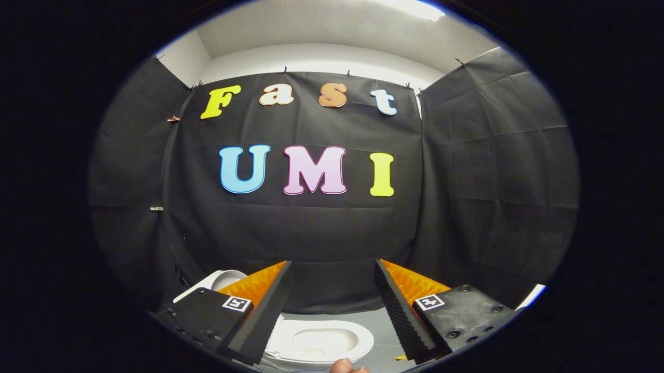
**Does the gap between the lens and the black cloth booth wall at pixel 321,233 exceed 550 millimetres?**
yes

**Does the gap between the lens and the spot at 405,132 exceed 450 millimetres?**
yes

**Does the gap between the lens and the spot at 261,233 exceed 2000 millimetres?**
no

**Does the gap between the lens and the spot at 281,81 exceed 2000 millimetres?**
no

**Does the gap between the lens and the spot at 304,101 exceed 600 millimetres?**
yes

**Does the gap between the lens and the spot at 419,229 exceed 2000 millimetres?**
no

